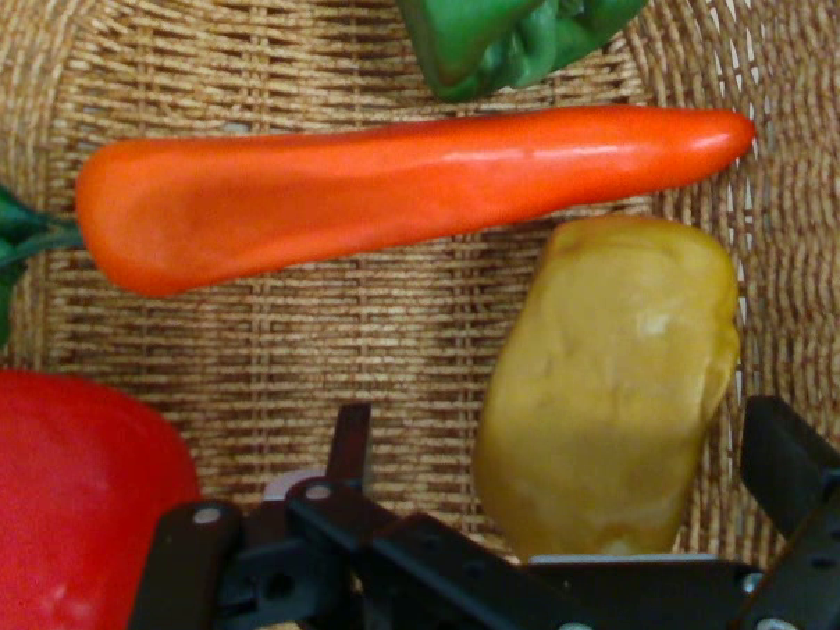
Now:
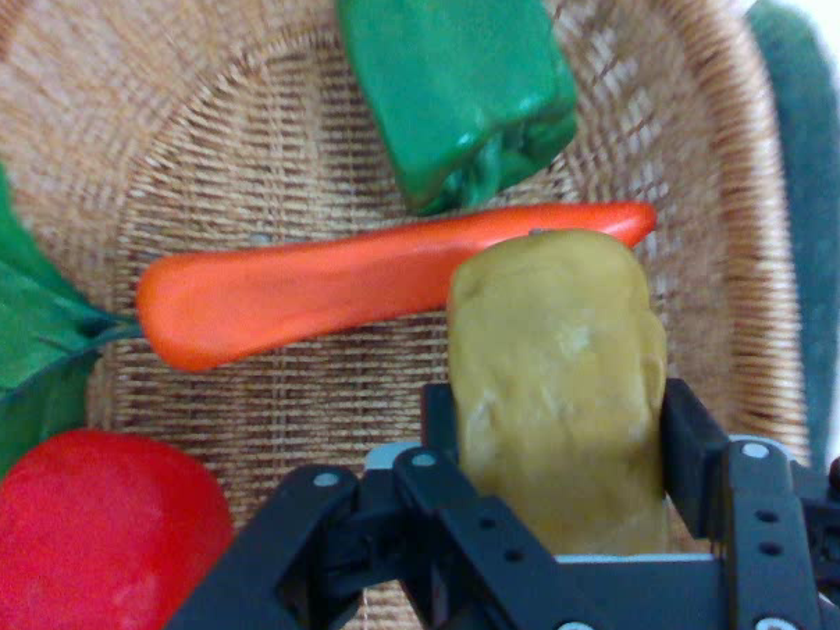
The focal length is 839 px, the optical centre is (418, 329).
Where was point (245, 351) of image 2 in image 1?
[219, 276]
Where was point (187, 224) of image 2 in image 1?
[141, 106]
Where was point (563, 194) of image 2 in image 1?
[622, 81]
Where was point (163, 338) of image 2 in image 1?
[110, 254]
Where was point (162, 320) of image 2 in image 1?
[108, 231]
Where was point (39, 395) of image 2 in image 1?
out of view
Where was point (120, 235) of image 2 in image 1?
[55, 118]
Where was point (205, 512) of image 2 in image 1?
[166, 480]
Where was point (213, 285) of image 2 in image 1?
[176, 185]
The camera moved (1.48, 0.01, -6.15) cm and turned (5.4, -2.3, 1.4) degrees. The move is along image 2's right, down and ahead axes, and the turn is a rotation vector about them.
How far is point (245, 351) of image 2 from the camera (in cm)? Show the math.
Same point in image 1: (219, 276)
Lens distortion: small
Corrected for the turn = (219, 276) rotated by (-5.4, 2.3, -1.4) degrees = (254, 360)
Parallax in x = 254 - 245 = 9 px, too small to triangulate
Estimated depth ≈ 28.2 cm
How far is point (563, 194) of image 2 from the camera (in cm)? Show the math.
Same point in image 1: (622, 81)
Lens distortion: small
Corrected for the turn = (622, 81) rotated by (-5.4, 2.3, -1.4) degrees = (648, 158)
Parallax in x = 648 - 563 = 85 px
Pixels from centre = 648 - 418 = 230 px
Depth = (focal length * move right - pixels from centre * move ahead) / parallax = (839 * 1.48 - 230 * (-6.15)) / 85 = (1241.72 - (-1414.5)) / 85 = 2656.22 / 85 = 31.2 cm
